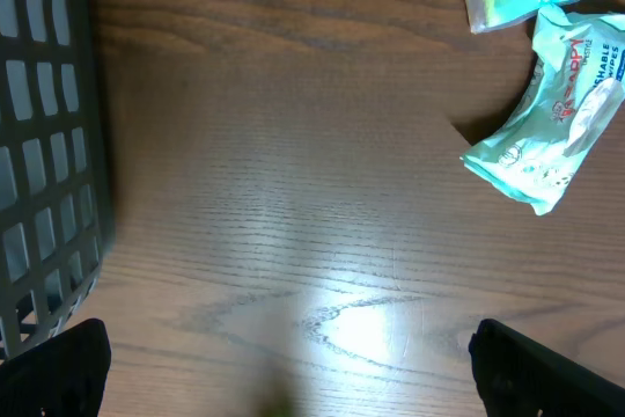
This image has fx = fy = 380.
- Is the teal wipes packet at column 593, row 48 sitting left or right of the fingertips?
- Right
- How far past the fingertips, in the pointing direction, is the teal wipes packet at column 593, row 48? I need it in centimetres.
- About 14.4 cm
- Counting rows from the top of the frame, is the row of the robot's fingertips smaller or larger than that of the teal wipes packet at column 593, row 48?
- Larger
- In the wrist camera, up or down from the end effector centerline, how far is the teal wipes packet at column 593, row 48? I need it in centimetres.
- Up by 6.2 cm
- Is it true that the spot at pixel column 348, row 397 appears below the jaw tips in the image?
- Yes
